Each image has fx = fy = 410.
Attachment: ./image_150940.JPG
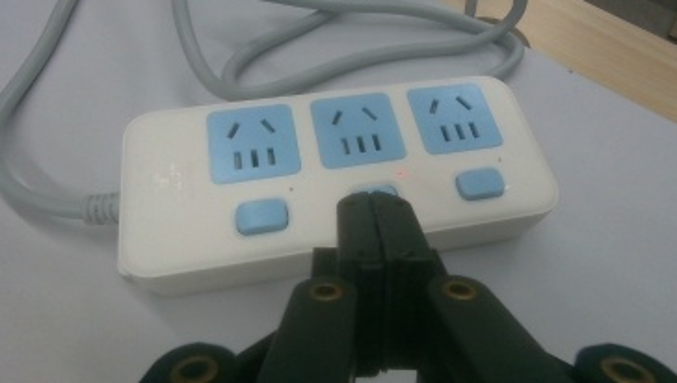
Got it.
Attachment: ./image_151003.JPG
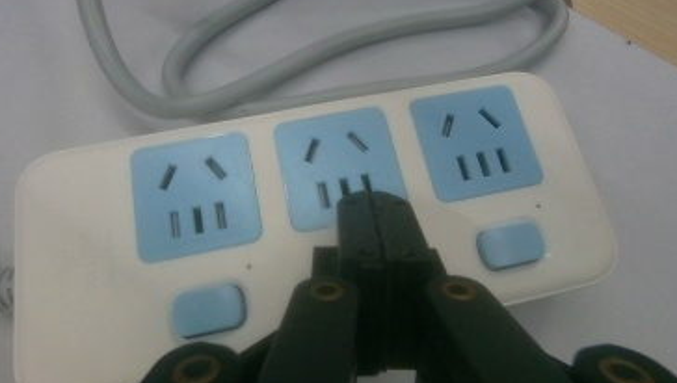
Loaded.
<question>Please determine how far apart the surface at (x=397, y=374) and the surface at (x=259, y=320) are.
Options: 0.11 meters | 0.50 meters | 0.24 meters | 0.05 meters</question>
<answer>0.05 meters</answer>
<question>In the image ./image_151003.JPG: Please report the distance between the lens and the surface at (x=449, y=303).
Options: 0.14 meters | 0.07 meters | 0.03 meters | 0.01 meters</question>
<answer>0.07 meters</answer>
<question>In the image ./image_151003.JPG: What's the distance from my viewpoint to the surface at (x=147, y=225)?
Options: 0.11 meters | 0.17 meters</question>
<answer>0.11 meters</answer>
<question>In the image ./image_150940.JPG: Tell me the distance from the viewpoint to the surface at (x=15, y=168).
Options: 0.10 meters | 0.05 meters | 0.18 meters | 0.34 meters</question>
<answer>0.18 meters</answer>
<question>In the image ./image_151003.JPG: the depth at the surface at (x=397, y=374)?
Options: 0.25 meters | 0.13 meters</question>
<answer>0.13 meters</answer>
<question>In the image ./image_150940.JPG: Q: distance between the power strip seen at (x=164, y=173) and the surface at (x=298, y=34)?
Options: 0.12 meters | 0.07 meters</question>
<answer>0.12 meters</answer>
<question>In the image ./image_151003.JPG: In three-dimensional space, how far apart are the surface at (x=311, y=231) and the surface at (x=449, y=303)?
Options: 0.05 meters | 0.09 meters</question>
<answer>0.05 meters</answer>
